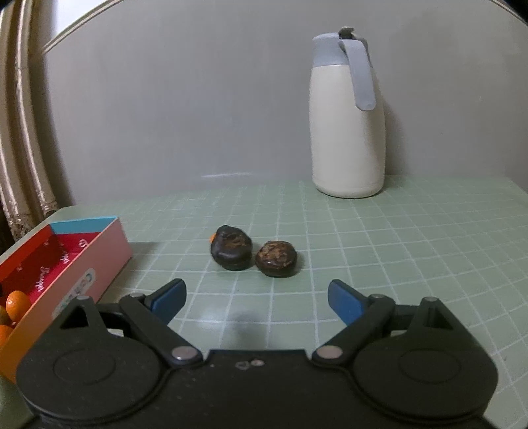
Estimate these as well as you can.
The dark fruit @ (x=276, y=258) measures 3.9 cm across.
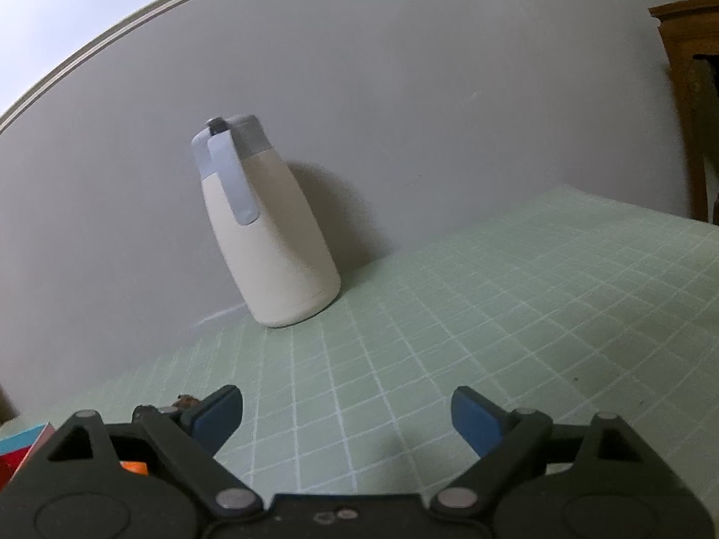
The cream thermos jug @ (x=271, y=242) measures 11.8 cm across.
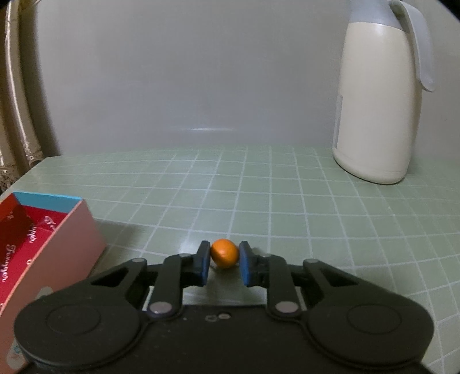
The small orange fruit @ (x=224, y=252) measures 1.8 cm across.
